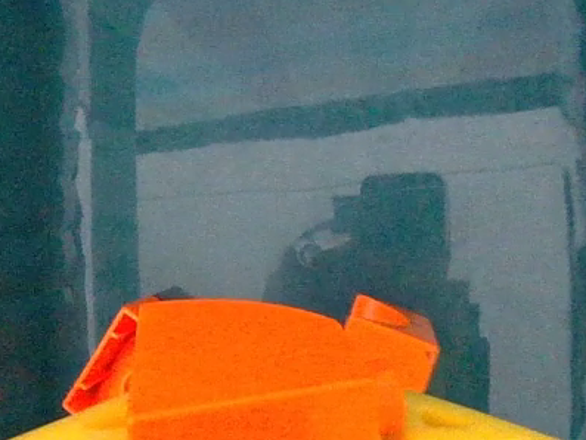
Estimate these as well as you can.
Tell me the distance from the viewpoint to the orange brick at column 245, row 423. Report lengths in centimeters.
I'd say 6.5cm.
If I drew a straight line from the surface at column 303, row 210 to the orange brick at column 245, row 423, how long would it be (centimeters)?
9.3cm
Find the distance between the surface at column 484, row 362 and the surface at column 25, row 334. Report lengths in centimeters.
Looks like 11.8cm.
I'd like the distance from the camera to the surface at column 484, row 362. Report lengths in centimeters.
Around 14.9cm.
